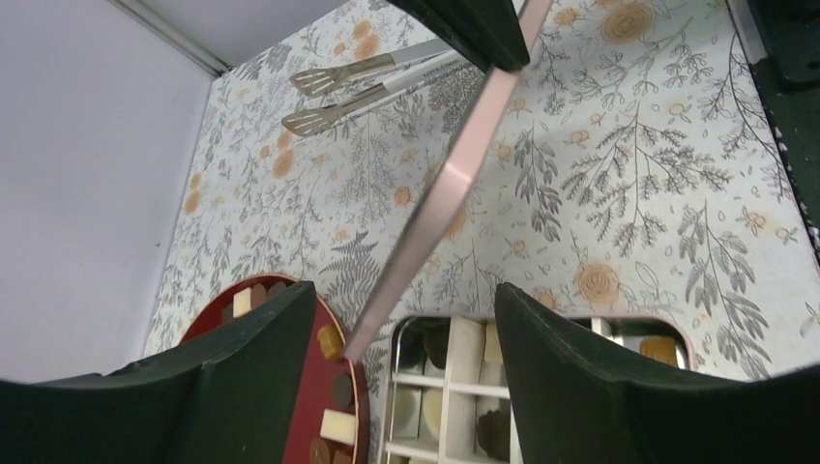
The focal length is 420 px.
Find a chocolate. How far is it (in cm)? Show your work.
Pixel: (342, 384)
Endpoints: (339, 373), (345, 409)
Span in pixels = sqrt((345 - 339)^2 + (409 - 373)^2) = 36 px
Actual span ≈ 2.9 cm
Distance = focal length * actual span / span in pixels = 420 * 2.9 / 36 = 33.8 cm
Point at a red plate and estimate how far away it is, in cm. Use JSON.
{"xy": [320, 371], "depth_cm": 38.0}
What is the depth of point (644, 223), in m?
0.28
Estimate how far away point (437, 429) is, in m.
0.28
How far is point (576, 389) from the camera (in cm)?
7.7
